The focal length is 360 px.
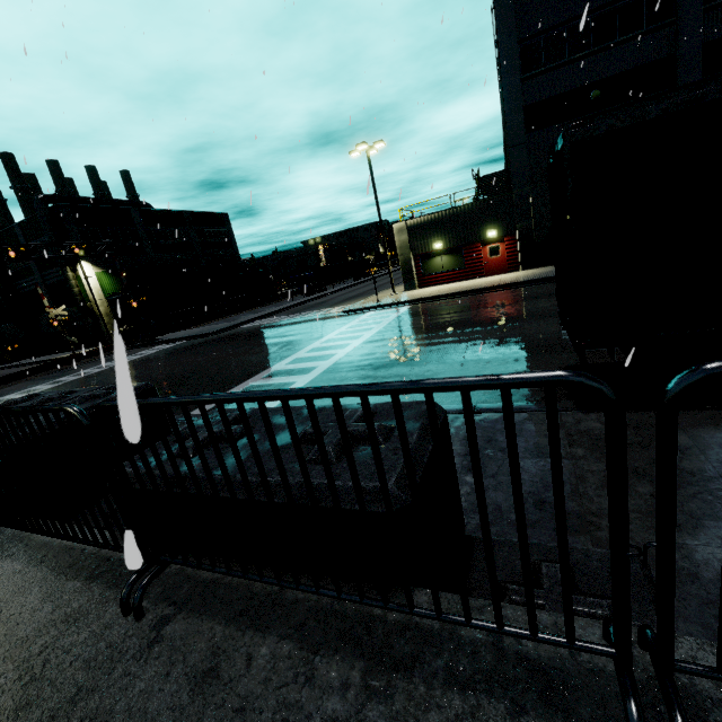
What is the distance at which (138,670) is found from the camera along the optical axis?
1.42 metres

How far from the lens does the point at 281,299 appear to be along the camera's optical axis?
54.9 meters

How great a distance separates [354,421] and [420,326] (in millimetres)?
13218

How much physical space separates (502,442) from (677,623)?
2.60m

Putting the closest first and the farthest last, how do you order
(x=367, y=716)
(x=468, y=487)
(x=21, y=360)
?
1. (x=367, y=716)
2. (x=468, y=487)
3. (x=21, y=360)

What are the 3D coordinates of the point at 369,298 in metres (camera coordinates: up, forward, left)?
(4.86, 28.00, -0.66)

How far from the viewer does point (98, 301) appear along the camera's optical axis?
39469mm

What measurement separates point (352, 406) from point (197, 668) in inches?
57.6

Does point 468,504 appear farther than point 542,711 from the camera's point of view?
Yes

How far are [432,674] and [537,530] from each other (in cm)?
269

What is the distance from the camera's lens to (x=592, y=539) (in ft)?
10.4

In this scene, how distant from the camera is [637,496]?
139 inches

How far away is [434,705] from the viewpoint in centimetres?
111

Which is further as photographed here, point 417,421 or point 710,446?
point 710,446

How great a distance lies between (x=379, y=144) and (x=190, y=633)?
27196 millimetres

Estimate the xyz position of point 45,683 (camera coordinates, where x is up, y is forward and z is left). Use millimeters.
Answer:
(-1296, 1453, 1269)

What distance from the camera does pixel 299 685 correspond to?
1.24 metres

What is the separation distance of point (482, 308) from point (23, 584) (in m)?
15.9

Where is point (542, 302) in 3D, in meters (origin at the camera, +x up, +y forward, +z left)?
(2.30, 14.29, -7.17)

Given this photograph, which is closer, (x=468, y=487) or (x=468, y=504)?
(x=468, y=504)

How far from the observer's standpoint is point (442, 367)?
9.36 m

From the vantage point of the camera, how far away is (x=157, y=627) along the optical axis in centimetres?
159

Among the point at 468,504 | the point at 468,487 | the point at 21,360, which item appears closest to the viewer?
the point at 468,504
